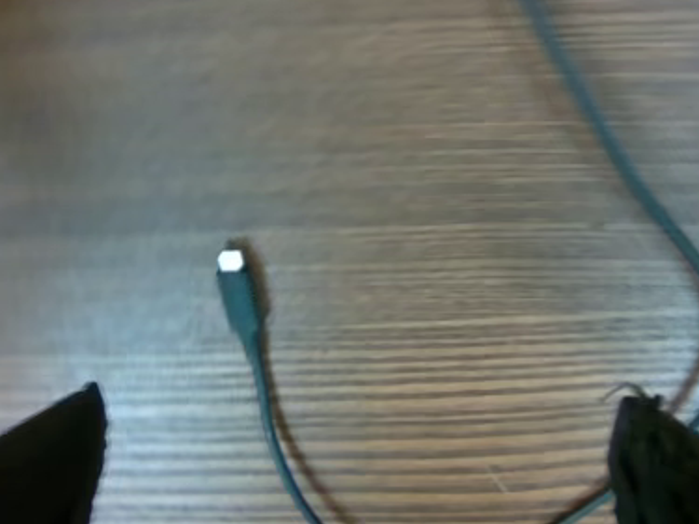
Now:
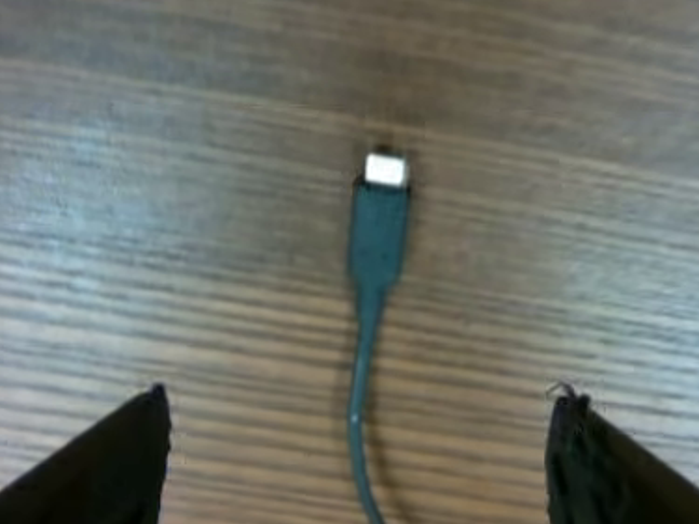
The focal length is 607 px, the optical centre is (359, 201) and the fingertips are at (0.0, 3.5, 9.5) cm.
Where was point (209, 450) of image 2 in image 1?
[188, 485]
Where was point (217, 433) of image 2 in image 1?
[189, 470]
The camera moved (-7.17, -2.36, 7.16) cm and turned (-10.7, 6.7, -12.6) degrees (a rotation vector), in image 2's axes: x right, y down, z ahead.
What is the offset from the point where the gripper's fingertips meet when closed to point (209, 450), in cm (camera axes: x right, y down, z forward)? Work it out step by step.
Match in image 1: (188, 485)
Lens distortion: small
Corrected for the turn = (188, 485) rotated by (10.7, -6.7, 12.6) degrees = (76, 317)
Parallax in x = 76 - 209 = -133 px
Pixels from centre = 76 - 359 = -283 px
Depth = (focal length * move right - pixels from centre * move ahead) / parallax = (607 * (-7.17) - (-283) * 7.16) / (-133) = (-4352.19 - (-2026.28)) / (-133) = -2325.91 / (-133) = 17.5 cm
Right of the camera = (x - centre x) * depth / focal length = (209 - 359) * 17.5 / 607 = -4.3 cm
Down from the camera = (y - centre y) * depth / focal length = (450 - 201) * 17.5 / 607 = 7.2 cm
From the fingertips = (right, down, depth) - fingertips = (-4.3, 7.2, 17.5) - (0.0, 3.5, 9.5) = (-4.3, 3.7, 8.0) cm
Between the fingers? no
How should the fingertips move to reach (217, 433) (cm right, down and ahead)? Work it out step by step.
Match in image 1: (189, 470)
Lens distortion: small
Corrected for the turn = (189, 470) rotated by (10.7, -6.7, 12.6) degrees = (79, 303)
Parallax in x = 79 - 217 = -138 px
Pixels from centre = 79 - 359 = -280 px
Depth = (focal length * move right - pixels from centre * move ahead) / parallax = (607 * (-7.17) - (-280) * 7.16) / (-138) = (-4352.19 - (-2004.8)) / (-138) = -2347.39 / (-138) = 17.0 cm
Right of the camera = (x - centre x) * depth / focal length = (217 - 359) * 17.0 / 607 = -4.0 cm
Down from the camera = (y - centre y) * depth / focal length = (433 - 201) * 17.0 / 607 = 6.5 cm
From the fingertips = (right, down, depth) - fingertips = (-4.0, 6.5, 17.0) - (0.0, 3.5, 9.5) = (-4.0, 3.0, 7.5) cm
Between the fingers? no
